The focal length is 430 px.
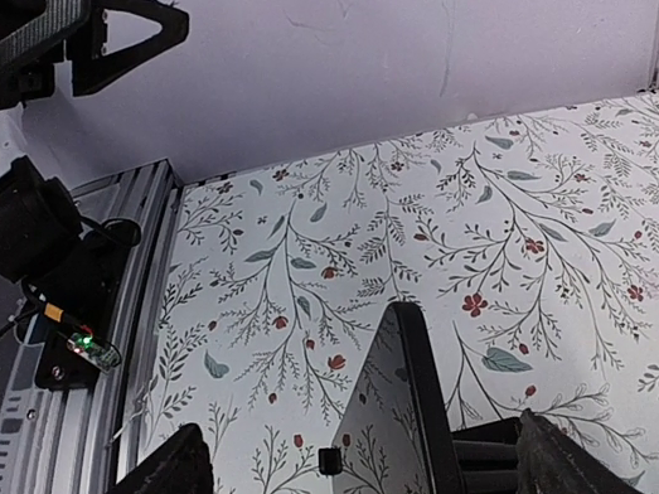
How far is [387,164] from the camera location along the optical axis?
426mm

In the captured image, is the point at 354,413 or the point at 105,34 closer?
the point at 354,413

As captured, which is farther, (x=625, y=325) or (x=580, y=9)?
(x=580, y=9)

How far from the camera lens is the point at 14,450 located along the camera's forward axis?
0.267m

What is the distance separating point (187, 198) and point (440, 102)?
332mm

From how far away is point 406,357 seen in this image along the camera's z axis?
113 millimetres

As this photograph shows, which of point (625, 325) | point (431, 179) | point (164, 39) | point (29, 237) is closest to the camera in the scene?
point (164, 39)

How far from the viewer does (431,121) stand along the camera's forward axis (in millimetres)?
532

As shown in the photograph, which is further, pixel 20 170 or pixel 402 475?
pixel 20 170

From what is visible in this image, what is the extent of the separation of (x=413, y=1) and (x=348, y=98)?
0.143 meters

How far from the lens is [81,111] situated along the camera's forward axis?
0.470 metres

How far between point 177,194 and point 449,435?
46.0 centimetres

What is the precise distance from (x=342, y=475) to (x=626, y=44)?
0.632 meters

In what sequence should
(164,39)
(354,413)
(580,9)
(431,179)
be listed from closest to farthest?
1. (354,413)
2. (164,39)
3. (431,179)
4. (580,9)

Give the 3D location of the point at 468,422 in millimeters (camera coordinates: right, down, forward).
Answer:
(81, 106, 234)

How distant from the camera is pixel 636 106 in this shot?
0.417m

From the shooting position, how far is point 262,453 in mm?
247

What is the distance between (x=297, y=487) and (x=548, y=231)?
269mm

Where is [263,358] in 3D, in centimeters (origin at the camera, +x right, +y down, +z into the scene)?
(-4.7, 7.9, 29.8)

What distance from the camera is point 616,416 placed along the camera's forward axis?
207 millimetres

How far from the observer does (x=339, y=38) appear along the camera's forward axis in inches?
17.60

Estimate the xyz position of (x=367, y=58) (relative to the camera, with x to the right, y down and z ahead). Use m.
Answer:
(0.042, -0.220, 0.467)

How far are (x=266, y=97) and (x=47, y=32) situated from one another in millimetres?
405
